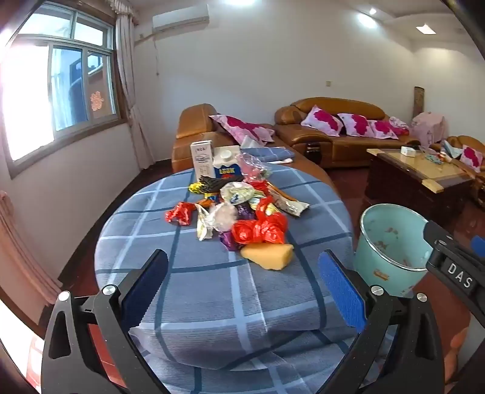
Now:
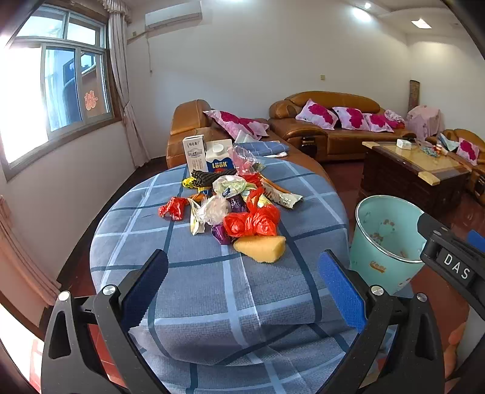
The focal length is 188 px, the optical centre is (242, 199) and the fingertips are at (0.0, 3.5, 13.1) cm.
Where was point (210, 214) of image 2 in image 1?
[219, 221]
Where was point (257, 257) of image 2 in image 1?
[264, 264]
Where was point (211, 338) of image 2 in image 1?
[218, 343]
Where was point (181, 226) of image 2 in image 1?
[188, 231]
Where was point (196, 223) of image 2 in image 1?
[203, 229]
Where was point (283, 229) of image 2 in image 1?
[290, 237]
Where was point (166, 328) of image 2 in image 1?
[173, 332]
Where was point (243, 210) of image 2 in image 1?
[250, 217]
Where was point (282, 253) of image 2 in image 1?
[289, 261]
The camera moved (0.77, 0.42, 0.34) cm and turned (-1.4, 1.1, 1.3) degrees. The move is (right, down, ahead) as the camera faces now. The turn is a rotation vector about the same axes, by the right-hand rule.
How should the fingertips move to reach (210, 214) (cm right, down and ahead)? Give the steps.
Same point in image 1: (219, 221)
Lens distortion: small
Without the rotation = (219, 221) rotated by (1.4, -1.1, -1.3) degrees = (216, 217)
Shift in x = 216 − 210 = 6 px, too small to triangulate
Estimated depth ≈ 28.1 cm
Right of the camera ≈ -4.9 cm
Down from the camera ≈ 2.4 cm
From the fingertips = (right, down, depth) − fingertips = (-4.9, 2.4, 28.1) − (0.0, 3.5, 13.1) = (-4.9, -1.1, 15.0) cm
Would closing now pinch that exact spot? no
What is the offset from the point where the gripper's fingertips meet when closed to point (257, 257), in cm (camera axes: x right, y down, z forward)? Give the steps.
Same point in image 1: (264, 264)
Lens distortion: small
Without the rotation = (264, 264) rotated by (1.4, -1.1, -1.3) degrees = (262, 258)
Shift in x = 262 − 257 = 5 px, too small to triangulate
Estimated depth ≈ 25.1 cm
Right of the camera ≈ 2.0 cm
Down from the camera ≈ 8.0 cm
From the fingertips = (right, down, depth) − fingertips = (2.0, 8.0, 25.1) − (0.0, 3.5, 13.1) = (2.0, 4.5, 12.0) cm
Would closing now pinch that exact spot? no
